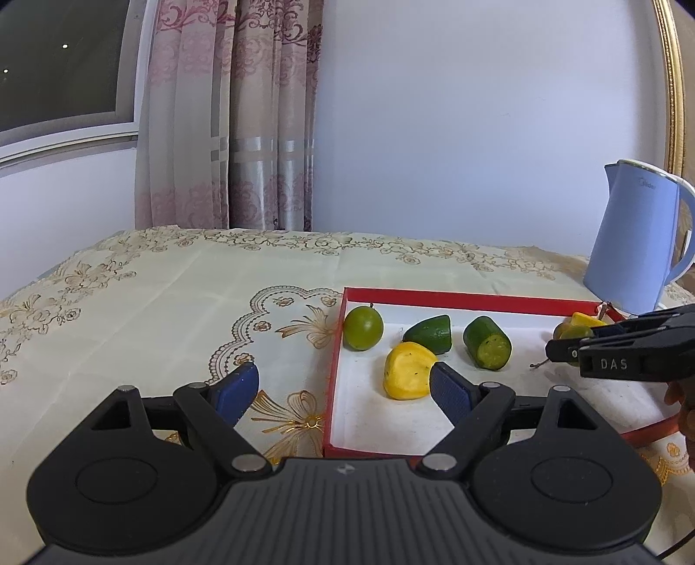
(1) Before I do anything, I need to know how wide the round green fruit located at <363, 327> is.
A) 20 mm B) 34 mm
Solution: B)
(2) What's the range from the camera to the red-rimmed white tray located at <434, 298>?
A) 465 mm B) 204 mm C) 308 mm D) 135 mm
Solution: C)
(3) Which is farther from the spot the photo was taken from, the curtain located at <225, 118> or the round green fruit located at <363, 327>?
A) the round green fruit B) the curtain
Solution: B)
